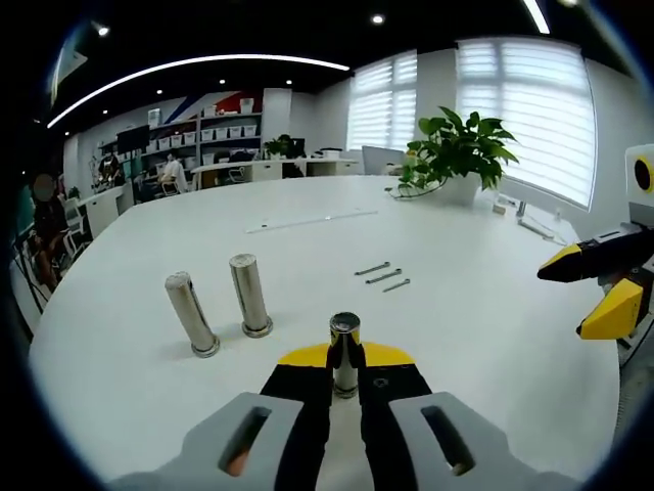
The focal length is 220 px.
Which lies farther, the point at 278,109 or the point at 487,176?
the point at 278,109

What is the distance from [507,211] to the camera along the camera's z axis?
76.0 centimetres

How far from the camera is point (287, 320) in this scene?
0.177 metres

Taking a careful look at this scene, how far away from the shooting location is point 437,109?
7.232ft

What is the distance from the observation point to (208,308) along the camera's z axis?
0.579 ft

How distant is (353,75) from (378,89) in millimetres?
1025

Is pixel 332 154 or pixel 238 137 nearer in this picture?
pixel 332 154

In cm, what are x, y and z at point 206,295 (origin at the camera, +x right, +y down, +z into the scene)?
(-14.1, 4.9, 19.4)

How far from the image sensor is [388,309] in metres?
0.197

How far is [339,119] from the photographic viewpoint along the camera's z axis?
13.708 ft

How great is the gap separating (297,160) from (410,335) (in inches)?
125.02

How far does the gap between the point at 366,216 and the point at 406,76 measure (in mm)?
3472

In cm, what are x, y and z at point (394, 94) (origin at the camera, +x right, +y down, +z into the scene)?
(88.3, -251.8, 280.4)

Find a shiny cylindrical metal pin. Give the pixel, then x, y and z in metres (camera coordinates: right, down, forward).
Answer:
[346,336], at (0.003, 0.041, 0.097)

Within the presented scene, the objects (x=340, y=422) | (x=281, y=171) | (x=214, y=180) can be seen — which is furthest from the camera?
(x=214, y=180)

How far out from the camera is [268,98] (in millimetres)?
4126

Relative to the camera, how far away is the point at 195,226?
0.370m

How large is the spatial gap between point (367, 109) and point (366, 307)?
4.209 meters
